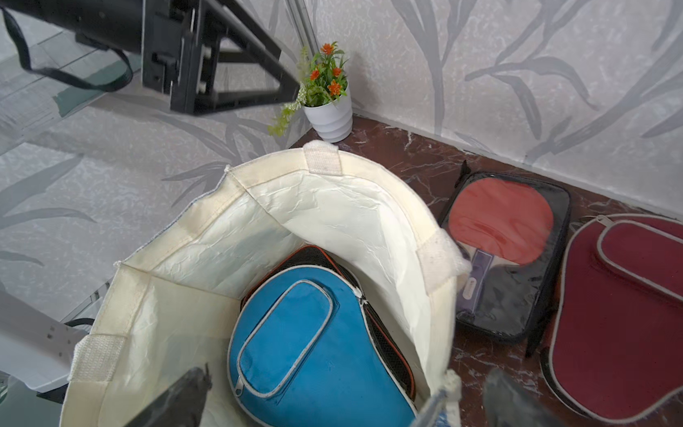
Q: Estimate the real-world distance between the spot at (311, 406) and the spot at (619, 424). In cm, please. Just the number.
A: 32.5
Q: Estimate the real-world distance between the spot at (522, 43) and the spot at (245, 217). In cm, please. Just the number.
A: 48.5
Q: Estimate the real-world distance between the spot at (618, 219) and the spot at (117, 396). In cm, please. Just the number.
A: 65.6
Q: Which is the more distant of the spot at (311, 406) and the spot at (522, 43)?
A: spot at (522, 43)
Q: i need the depth for the spot at (547, 394)
In cm, please. Just the number.
A: 33.2
